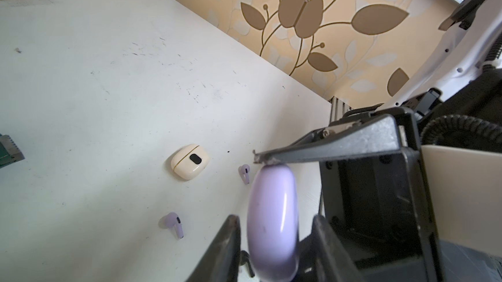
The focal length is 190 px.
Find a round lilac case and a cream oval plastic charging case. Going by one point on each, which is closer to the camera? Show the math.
Round lilac case: pixel (272, 219), depth ~ 7.8 cm
Cream oval plastic charging case: pixel (191, 159), depth ~ 29.3 cm
Compare the depths: 7.8 < 29.3
Answer: round lilac case
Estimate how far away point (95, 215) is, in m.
0.222
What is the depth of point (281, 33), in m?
0.679
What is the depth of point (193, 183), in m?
0.293
